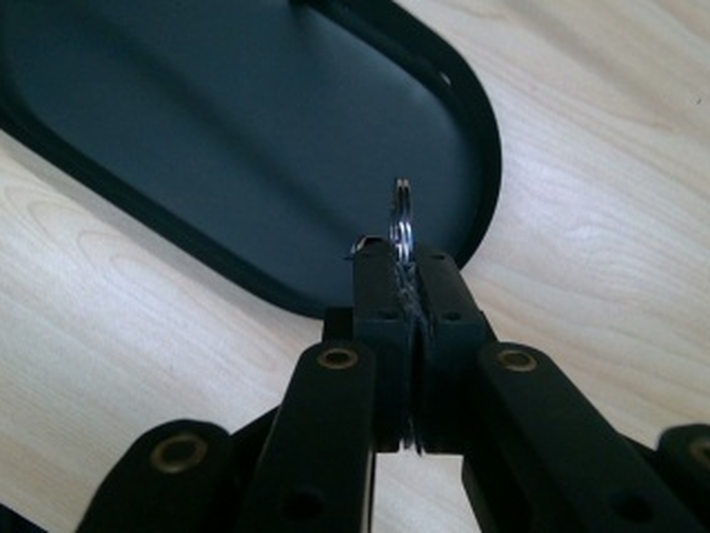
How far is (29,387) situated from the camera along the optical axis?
0.251 meters

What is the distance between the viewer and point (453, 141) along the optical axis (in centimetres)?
26.1

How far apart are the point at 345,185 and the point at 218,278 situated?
0.083 metres

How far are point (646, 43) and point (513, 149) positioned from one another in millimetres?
99

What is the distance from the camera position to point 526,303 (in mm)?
264

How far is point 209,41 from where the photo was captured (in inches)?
10.08

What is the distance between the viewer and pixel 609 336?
0.266 m

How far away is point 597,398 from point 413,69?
0.678 ft

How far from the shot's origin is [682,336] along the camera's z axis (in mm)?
268

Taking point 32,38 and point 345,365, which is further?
point 32,38

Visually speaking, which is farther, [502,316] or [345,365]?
[502,316]

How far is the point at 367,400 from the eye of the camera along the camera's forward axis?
64mm

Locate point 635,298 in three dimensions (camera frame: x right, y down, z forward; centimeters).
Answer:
(15.7, 1.8, 26.7)

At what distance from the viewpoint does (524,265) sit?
0.867ft

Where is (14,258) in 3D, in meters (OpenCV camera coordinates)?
(-0.178, -0.004, 0.252)

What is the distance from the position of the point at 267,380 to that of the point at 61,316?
0.113m

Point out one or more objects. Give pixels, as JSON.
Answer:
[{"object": "small metal key ring", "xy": [400, 209]}]
